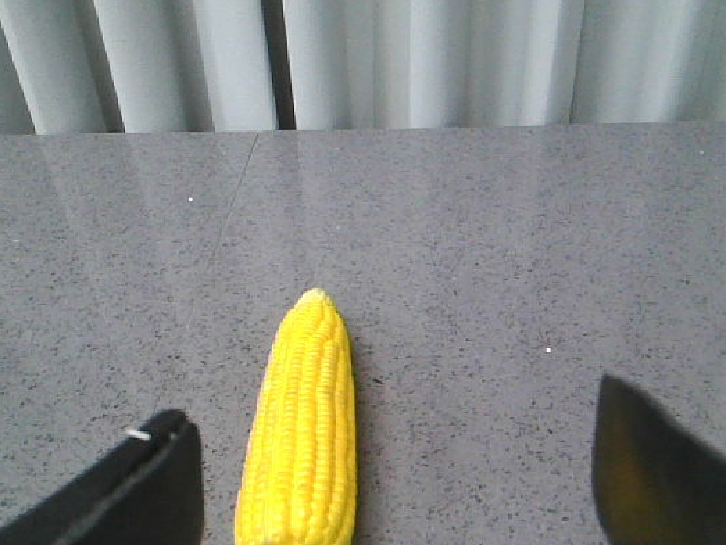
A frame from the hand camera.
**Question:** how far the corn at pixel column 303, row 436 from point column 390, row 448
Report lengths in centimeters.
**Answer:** 6.8 cm

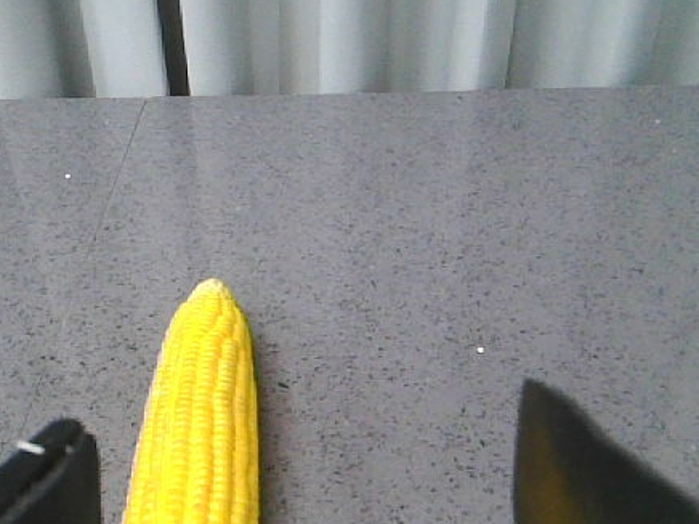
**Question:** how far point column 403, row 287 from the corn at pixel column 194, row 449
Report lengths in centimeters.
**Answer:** 19.4 cm

